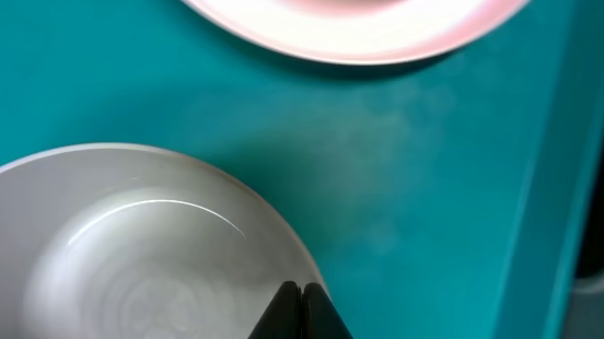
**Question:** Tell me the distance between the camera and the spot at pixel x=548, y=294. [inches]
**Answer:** The spot at pixel x=548, y=294 lies at roughly 5.4 inches from the camera.

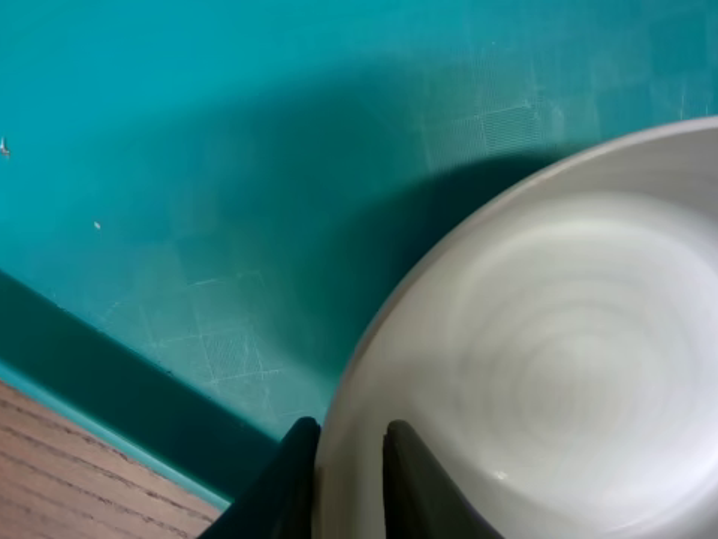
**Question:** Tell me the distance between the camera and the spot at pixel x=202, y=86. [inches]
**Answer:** The spot at pixel x=202, y=86 lies at roughly 4.3 inches from the camera.

